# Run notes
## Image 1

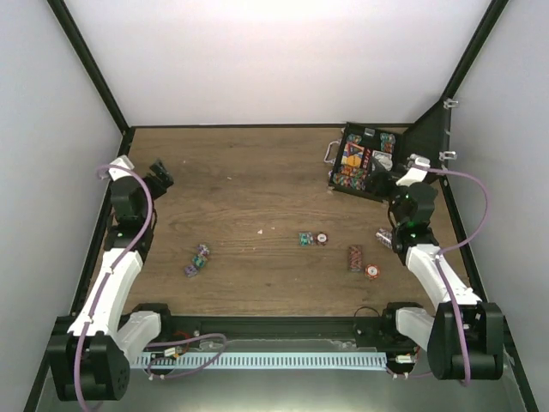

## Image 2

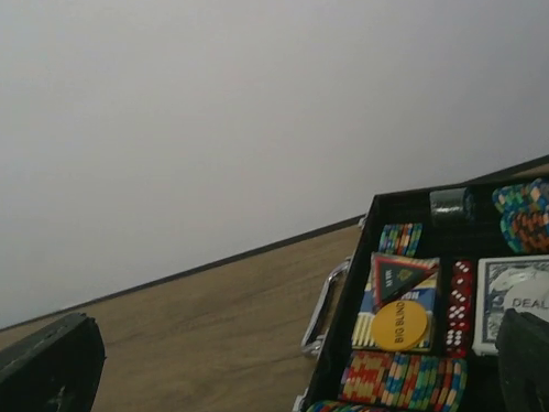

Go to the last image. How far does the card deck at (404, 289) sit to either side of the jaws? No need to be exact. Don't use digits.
nine centimetres right
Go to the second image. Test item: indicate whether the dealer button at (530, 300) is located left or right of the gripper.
right
